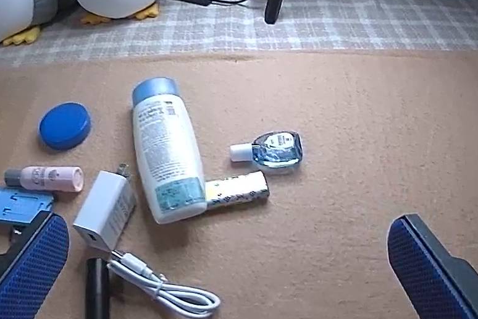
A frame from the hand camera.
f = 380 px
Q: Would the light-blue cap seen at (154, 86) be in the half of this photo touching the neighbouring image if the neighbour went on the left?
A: Yes.
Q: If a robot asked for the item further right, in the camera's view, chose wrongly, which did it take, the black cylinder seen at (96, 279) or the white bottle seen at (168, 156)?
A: The black cylinder.
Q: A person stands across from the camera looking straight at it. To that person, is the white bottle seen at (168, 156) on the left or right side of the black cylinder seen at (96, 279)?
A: Left.
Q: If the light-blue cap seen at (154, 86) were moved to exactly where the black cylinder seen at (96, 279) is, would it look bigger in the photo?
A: Yes.
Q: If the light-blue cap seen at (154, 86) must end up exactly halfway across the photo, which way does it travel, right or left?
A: Right.
